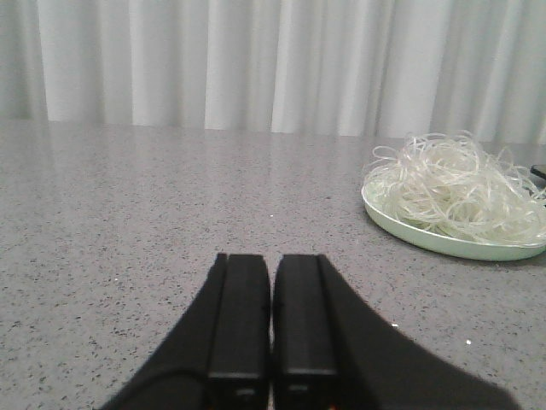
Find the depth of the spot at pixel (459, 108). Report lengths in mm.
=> Approximately 816 millimetres.
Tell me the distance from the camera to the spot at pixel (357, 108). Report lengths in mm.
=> Looks like 791 millimetres.
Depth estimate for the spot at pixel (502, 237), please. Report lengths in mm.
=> The camera is 337 millimetres from the spot at pixel (502, 237).
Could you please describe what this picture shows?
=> The picture shows a speckled grey surface with a pale green plate of thin, whitish strands on the right, a white pleated backdrop behind, and dark gripper fingers in the foreground.
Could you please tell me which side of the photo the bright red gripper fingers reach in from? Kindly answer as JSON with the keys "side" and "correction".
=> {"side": "bottom", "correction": "The gripper fingers are black, not bright red."}
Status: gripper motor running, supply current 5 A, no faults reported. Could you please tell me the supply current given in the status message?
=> 5 A
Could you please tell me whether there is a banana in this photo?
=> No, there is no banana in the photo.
